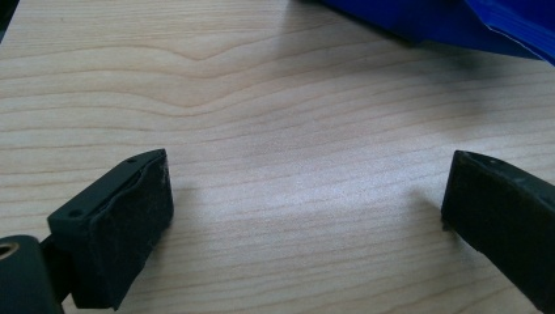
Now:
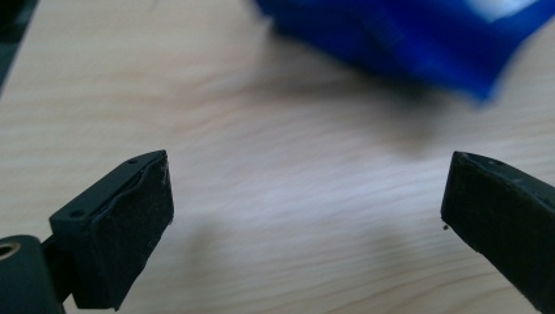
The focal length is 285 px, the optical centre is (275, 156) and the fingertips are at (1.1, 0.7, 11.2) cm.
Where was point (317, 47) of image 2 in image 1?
[351, 14]
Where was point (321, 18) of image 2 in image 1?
out of view
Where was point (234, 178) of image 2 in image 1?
[255, 160]
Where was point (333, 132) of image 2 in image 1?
[370, 108]
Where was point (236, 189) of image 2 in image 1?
[256, 172]
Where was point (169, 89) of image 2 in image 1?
[180, 59]
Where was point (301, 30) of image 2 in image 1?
out of view
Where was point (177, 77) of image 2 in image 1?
[189, 46]
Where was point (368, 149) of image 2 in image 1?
[412, 127]
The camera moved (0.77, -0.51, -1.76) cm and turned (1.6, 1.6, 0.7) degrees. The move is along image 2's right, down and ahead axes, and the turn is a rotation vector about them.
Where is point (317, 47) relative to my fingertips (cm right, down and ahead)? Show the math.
In image 1: (351, 14)
Lens distortion: small
Corrected for the turn = (351, 14) rotated by (-1.6, -1.6, -0.7) degrees = (340, 24)
Disparity in x = 340 - 317 = 23 px
Pixels from centre = 340 - 275 = 65 px
Depth = (focal length * move right - pixels from centre * move ahead) / disparity = (285 * 0.77 - 65 * (-1.76)) / 23 = (219.45 - (-114.4)) / 23 = 333.85 / 23 = 14.5 cm
Right of the camera = (x - centre x) * depth / focal length = (317 - 275) * 14.5 / 285 = 2.1 cm
Down from the camera = (y - centre y) * depth / focal length = (47 - 156) * 14.5 / 285 = -5.5 cm
Offset = (right, down, depth) - fingertips = (2.1, -5.5, 14.5) - (1.1, 0.7, 11.2) = (1.0, -6.2, 3.3) cm
If I closed now, would that point be between the fingertips? no
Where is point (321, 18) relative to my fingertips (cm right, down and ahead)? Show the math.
In image 1: out of view, so can't triangulate
Estimated depth ~ 13.0 cm
Right of the camera = (x - centre x) * depth / focal length = (321 - 275) * 13.0 / 285 = 2.1 cm
Down from the camera = (y - centre y) * depth / focal length = (18 - 156) * 13.0 / 285 = -6.3 cm
Offset = (right, down, depth) - fingertips = (2.1, -6.3, 13.0) - (1.1, 0.7, 11.2) = (1.0, -7.0, 1.8) cm
If I closed now, would that point be between the fingertips? no
